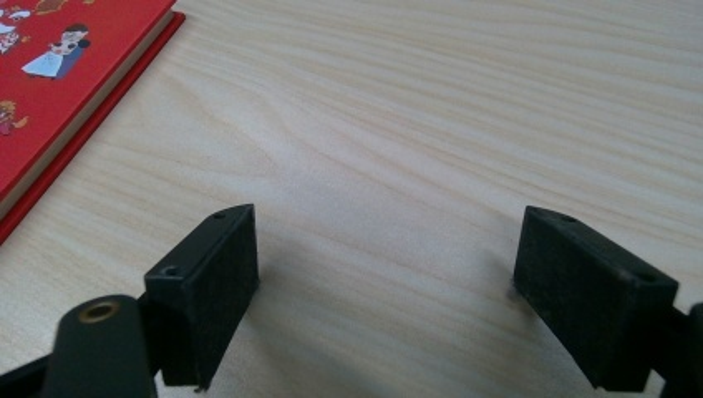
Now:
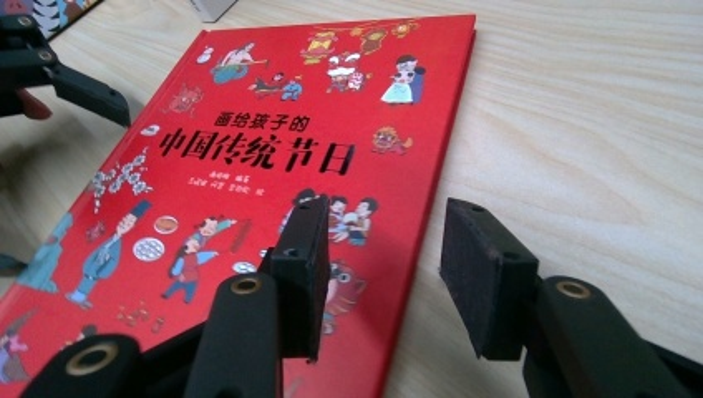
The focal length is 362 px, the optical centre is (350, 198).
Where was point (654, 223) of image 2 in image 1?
[284, 174]
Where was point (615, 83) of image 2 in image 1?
[289, 53]
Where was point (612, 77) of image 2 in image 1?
[288, 47]
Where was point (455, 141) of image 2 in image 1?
[128, 104]
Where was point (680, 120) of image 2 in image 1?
[328, 85]
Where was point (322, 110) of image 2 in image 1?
out of view
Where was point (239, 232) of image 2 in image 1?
out of view
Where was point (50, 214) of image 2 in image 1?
out of view
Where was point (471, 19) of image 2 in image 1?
out of view
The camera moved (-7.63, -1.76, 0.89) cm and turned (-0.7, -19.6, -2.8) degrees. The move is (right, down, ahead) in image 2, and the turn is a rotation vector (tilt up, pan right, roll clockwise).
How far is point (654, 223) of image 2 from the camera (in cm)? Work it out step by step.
In image 1: (284, 174)
Lens distortion: small
Corrected for the turn = (284, 174) rotated by (0.7, 19.6, 2.8) degrees = (410, 169)
Shift in x = 410 − 654 = -244 px
Pixels from centre = 410 − 350 = 60 px
Depth = (focal length × move right − pixels from centre × move ahead) / shift = (362 × (-7.63) − 60 × 0.89) / (-244) = (-2762.06 − 53.4) / (-244) = -2815.46 / (-244) = 11.5 cm
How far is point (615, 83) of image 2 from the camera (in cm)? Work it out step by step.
In image 1: (289, 53)
Lens distortion: small
Corrected for the turn = (289, 53) rotated by (0.7, 19.6, 2.8) degrees = (421, 47)
Shift in x = 421 − 615 = -194 px
Pixels from centre = 421 − 350 = 71 px
Depth = (focal length × move right − pixels from centre × move ahead) / shift = (362 × (-7.63) − 71 × 0.89) / (-194) = (-2762.06 − 63.19) / (-194) = -2825.25 / (-194) = 14.6 cm
